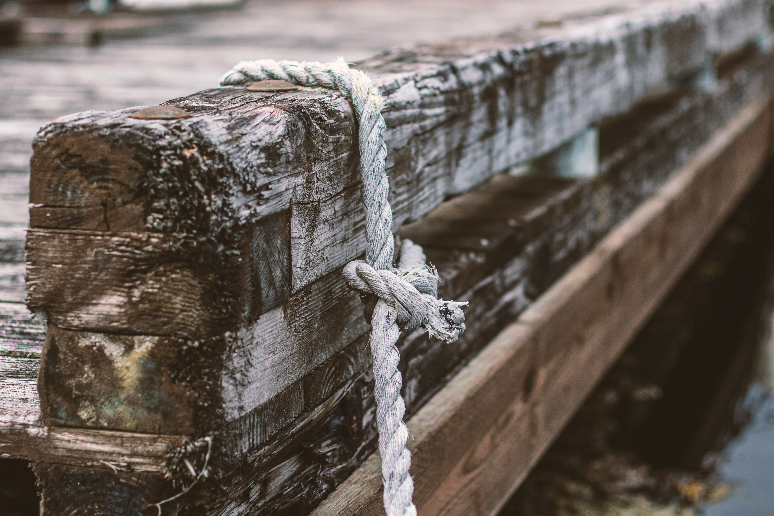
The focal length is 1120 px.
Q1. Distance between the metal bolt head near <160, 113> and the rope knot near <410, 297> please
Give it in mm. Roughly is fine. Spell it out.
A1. Two hundred eighty-one millimetres.

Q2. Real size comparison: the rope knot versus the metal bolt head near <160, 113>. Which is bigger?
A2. The rope knot.

